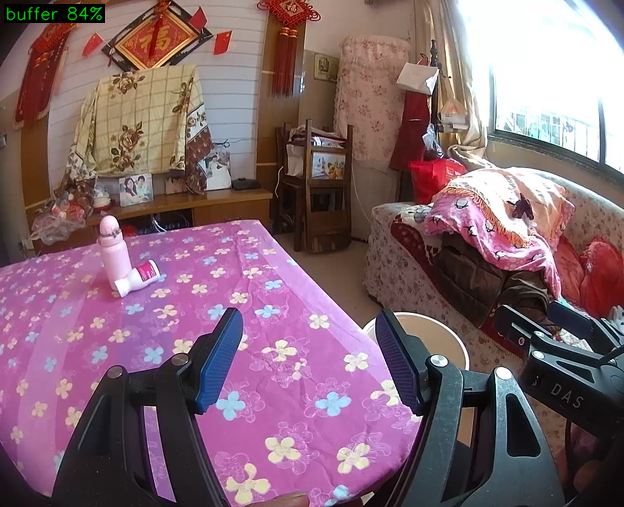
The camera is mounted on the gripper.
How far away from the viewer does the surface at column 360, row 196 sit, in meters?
1.76 m

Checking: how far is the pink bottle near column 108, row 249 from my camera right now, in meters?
0.38 m

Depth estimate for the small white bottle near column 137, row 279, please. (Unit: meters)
0.42 m

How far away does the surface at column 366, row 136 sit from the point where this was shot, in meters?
1.62 m

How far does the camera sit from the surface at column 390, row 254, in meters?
1.00 m

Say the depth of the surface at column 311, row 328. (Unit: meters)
0.39 m

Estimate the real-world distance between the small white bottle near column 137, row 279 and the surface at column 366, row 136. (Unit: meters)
1.72 m

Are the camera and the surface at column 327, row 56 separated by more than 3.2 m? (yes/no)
no

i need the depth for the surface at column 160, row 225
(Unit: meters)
1.38 m

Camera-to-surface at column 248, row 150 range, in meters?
1.69 m

